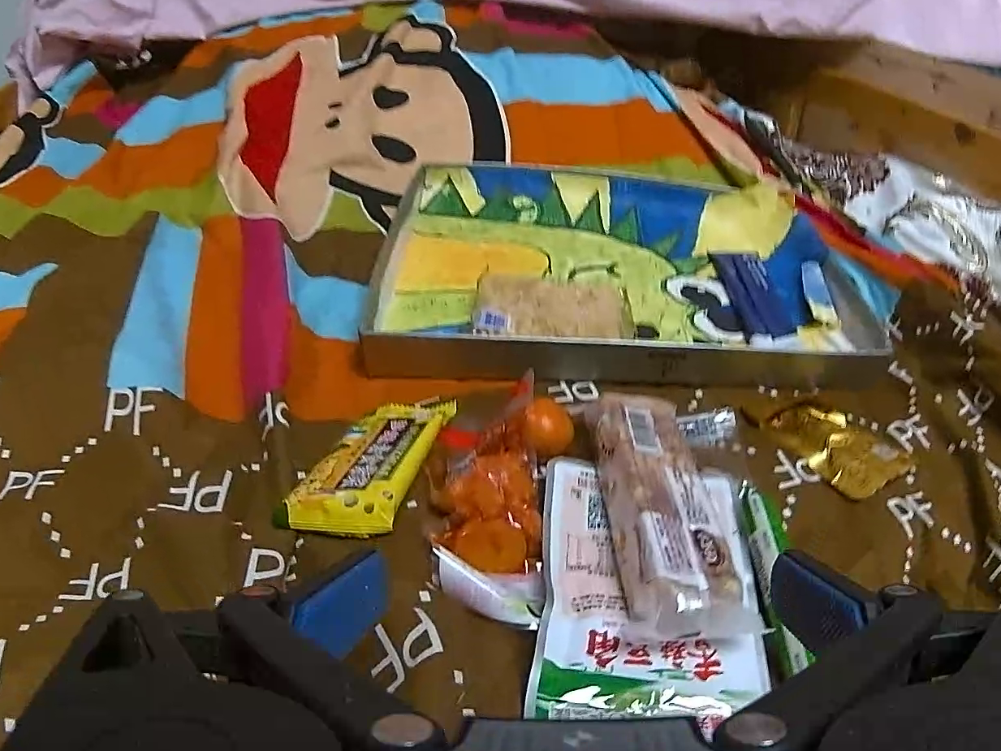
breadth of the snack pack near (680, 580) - 4.5 centimeters.
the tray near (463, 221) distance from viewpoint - 49.2 centimeters.
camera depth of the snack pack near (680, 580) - 21.3 centimeters.
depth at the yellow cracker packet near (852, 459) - 30.9 centimeters.
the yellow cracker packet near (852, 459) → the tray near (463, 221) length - 36.3 centimeters.
